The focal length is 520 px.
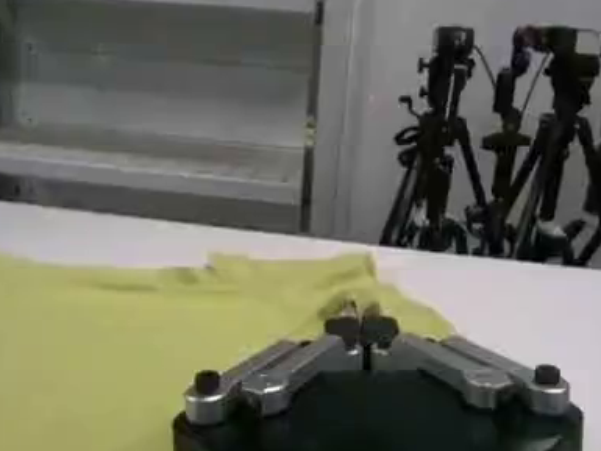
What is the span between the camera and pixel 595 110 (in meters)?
1.354

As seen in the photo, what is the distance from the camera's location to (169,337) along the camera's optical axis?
0.356 m

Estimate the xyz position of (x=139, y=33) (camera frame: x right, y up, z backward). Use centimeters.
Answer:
(-41.9, 50.4, -139.0)

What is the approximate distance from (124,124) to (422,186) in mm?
867

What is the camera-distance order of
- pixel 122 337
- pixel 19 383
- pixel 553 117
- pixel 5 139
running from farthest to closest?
pixel 5 139
pixel 553 117
pixel 122 337
pixel 19 383

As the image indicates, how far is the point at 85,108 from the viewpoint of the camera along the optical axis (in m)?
1.470

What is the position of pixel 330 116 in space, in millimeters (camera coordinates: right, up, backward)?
(78, 278, -1316)

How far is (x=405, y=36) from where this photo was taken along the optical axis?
1.463 meters

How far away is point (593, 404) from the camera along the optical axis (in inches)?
11.84

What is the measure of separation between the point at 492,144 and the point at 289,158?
1.614ft

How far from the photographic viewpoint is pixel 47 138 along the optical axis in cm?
132.8

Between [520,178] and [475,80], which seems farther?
[475,80]

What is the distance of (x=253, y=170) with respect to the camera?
1.152m

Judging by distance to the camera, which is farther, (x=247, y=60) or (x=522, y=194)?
(x=247, y=60)

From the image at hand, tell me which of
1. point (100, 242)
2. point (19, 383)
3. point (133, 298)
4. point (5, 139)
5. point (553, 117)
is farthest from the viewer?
point (5, 139)

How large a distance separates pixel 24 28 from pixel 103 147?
46.9cm

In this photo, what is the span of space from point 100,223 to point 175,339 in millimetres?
262

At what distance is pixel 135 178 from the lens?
1.084 metres

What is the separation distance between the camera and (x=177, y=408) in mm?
286

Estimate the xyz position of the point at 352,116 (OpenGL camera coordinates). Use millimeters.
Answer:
(156, 326, -1533)

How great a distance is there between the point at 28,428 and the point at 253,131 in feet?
3.929

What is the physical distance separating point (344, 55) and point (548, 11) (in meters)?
0.619

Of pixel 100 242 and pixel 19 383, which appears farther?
pixel 100 242
